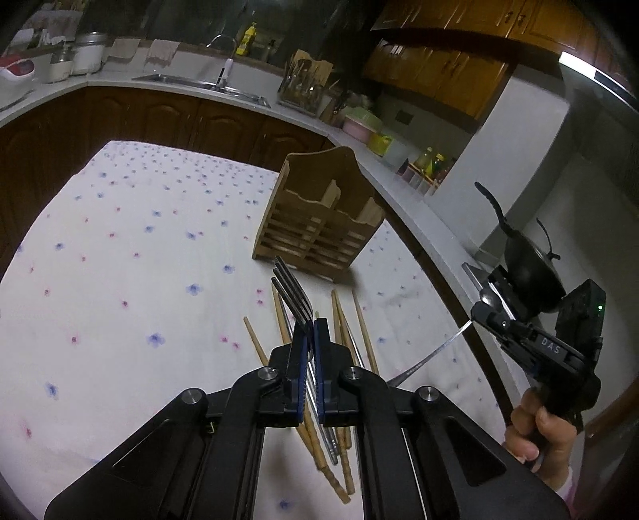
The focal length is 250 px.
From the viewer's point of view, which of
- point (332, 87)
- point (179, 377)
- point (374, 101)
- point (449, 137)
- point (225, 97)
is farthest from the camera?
point (374, 101)

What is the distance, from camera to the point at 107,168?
32.3 centimetres

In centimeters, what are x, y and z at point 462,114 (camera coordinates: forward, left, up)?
(79.6, -69.5, 66.5)

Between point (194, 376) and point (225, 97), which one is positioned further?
point (225, 97)

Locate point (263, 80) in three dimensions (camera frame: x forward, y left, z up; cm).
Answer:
(131.4, 29.8, 123.1)

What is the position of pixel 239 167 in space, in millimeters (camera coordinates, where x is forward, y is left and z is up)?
(537, 161, 224)

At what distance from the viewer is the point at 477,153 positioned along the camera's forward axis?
749 mm

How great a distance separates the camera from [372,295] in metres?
0.403

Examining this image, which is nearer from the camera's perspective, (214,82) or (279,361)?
(279,361)

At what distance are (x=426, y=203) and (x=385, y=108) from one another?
115.9cm

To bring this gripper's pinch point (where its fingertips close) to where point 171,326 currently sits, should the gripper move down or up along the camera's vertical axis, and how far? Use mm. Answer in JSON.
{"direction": "down", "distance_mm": 29}

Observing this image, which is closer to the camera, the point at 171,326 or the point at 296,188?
the point at 171,326

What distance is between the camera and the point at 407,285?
0.479 m

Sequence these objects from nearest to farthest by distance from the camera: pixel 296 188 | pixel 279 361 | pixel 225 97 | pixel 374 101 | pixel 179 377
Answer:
pixel 279 361
pixel 179 377
pixel 296 188
pixel 225 97
pixel 374 101

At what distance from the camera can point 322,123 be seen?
1.435 metres

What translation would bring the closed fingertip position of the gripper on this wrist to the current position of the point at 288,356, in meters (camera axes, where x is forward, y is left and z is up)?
(-0.038, 0.007, -0.002)

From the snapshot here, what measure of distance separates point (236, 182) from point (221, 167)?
2.68 inches

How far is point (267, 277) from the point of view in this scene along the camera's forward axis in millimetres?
330

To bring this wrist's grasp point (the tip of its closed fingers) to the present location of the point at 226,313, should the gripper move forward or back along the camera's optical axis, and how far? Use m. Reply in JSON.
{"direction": "forward", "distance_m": 0.131}

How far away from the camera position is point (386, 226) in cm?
65.7

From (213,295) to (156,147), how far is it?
0.424 m

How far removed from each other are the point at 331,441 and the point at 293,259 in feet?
0.798

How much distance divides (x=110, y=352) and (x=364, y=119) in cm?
182.9

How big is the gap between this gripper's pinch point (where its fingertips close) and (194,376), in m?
0.141

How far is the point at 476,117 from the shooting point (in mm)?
695

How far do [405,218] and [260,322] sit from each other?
1.908 feet

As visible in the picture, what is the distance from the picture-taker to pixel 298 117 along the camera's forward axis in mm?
1236
